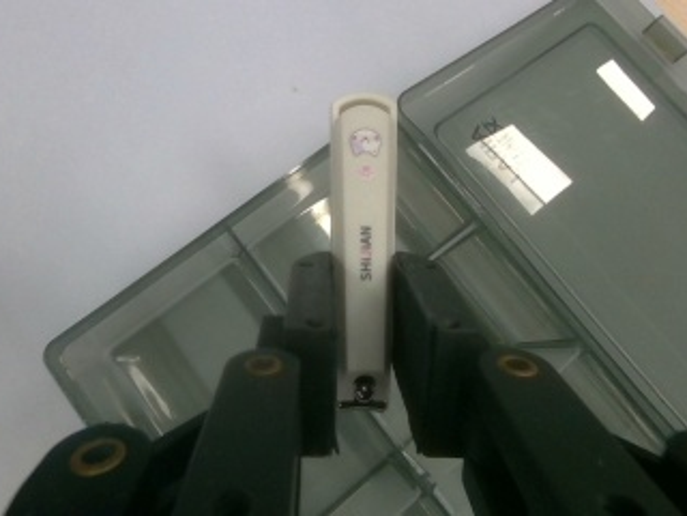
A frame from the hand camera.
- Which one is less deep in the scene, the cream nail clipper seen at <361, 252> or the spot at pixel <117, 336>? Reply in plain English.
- Checking the cream nail clipper seen at <361, 252> against the spot at pixel <117, 336>, the one with less depth is the cream nail clipper seen at <361, 252>.
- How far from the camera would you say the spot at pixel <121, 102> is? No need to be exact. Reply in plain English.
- The distance from the camera to the spot at pixel <121, 102> is 7 inches.
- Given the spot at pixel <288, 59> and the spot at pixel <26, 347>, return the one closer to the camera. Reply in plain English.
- For the spot at pixel <288, 59> versus the spot at pixel <26, 347>, closer to the camera is the spot at pixel <26, 347>.
